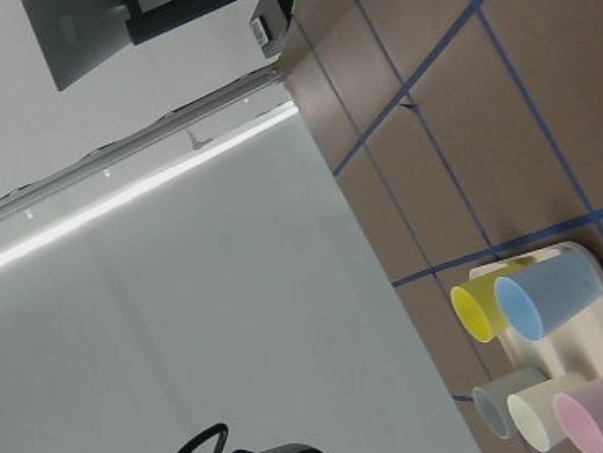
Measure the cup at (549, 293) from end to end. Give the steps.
True size: about 9.7 cm
Edges: (506, 315), (593, 271)
Apparent size = sqrt((593 - 506)^2 + (315 - 271)^2) = 97 px
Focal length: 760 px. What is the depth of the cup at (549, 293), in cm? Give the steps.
Distance from the camera = focal length * true size / apparent size = 760 * 9.7 / 97 = 76.0 cm
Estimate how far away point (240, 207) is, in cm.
253.1
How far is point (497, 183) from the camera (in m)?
0.863
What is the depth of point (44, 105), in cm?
253.6
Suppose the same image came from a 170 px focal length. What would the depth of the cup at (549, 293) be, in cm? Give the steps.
Distance from the camera = focal length * true size / apparent size = 170 * 9.7 / 97 = 17.0 cm
